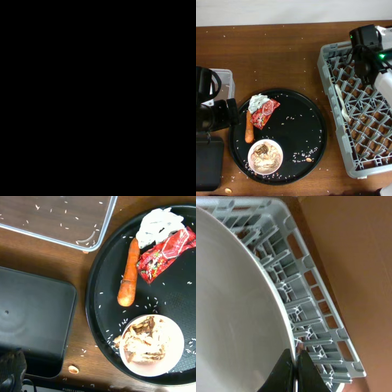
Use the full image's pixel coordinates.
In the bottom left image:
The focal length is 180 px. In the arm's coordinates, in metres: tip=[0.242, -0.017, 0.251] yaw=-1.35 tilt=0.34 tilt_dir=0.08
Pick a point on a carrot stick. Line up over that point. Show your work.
Carrot stick: pixel (127, 283)
Going straight down, the gripper lands at: (105, 295)
Offset right in the picture ≈ 0.041 m
Offset up in the picture ≈ 0.026 m
Picture right, in the arm's axes = (cos(yaw), sin(yaw)) = (cos(-1.35), sin(-1.35)) = (0.219, -0.976)
Picture up, in the arm's axes = (-sin(yaw), cos(yaw)) = (0.976, 0.219)
Move = offset right * picture right + offset up * picture up = 0.041 * (0.219, -0.976) + 0.026 * (0.976, 0.219) = (0.034, -0.034) m
Goal = tip + move = (0.242, -0.017) + (0.034, -0.034) = (0.276, -0.051) m
Length of the move = sqrt(0.034^2 + (-0.034)^2) = 0.048 m
Lined up to begin with (within 0.02 m)? 0.048 >= 0.02, so no
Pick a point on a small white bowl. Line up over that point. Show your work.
Small white bowl: pixel (175, 332)
Going straight down, the gripper lands at: (105, 295)
Offset right in the picture ≈ 0.131 m
Offset up in the picture ≈ -0.064 m
Picture right, in the arm's axes = (cos(yaw), sin(yaw)) = (cos(-1.35), sin(-1.35)) = (0.219, -0.976)
Picture up, in the arm's axes = (-sin(yaw), cos(yaw)) = (0.976, 0.219)
Move = offset right * picture right + offset up * picture up = 0.131 * (0.219, -0.976) + (-0.064) * (0.976, 0.219) = (-0.034, -0.142) m
Goal = tip + move = (0.242, -0.017) + (-0.034, -0.142) = (0.208, -0.159) m
Length of the move = sqrt((-0.034)^2 + (-0.142)^2) = 0.146 m
Lined up to begin with (within 0.02 m)? 0.146 >= 0.02, so no
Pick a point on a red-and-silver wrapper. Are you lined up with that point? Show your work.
Red-and-silver wrapper: pixel (166, 251)
Going straight down, the gripper lands at: (105, 295)
Offset right in the picture ≈ 0.114 m
Offset up in the picture ≈ 0.087 m
Picture right, in the arm's axes = (cos(yaw), sin(yaw)) = (cos(-1.35), sin(-1.35)) = (0.219, -0.976)
Picture up, in the arm's axes = (-sin(yaw), cos(yaw)) = (0.976, 0.219)
Move = offset right * picture right + offset up * picture up = 0.114 * (0.219, -0.976) + 0.087 * (0.976, 0.219) = (0.110, -0.092) m
Goal = tip + move = (0.242, -0.017) + (0.110, -0.092) = (0.352, -0.109) m
Length of the move = sqrt(0.110^2 + (-0.092)^2) = 0.143 m
Lined up (within 0.02 m)? 0.143 >= 0.02, so no
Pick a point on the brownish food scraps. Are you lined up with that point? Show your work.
Brownish food scraps: pixel (142, 340)
Going straight down, the gripper lands at: (105, 295)
Offset right in the picture ≈ 0.072 m
Offset up in the picture ≈ -0.084 m
Picture right, in the arm's axes = (cos(yaw), sin(yaw)) = (cos(-1.35), sin(-1.35)) = (0.219, -0.976)
Picture up, in the arm's axes = (-sin(yaw), cos(yaw)) = (0.976, 0.219)
Move = offset right * picture right + offset up * picture up = 0.072 * (0.219, -0.976) + (-0.084) * (0.976, 0.219) = (-0.066, -0.089) m
Goal = tip + move = (0.242, -0.017) + (-0.066, -0.089) = (0.176, -0.106) m
Length of the move = sqrt((-0.066)^2 + (-0.089)^2) = 0.111 m
Lined up (within 0.02 m)? 0.111 >= 0.02, so no
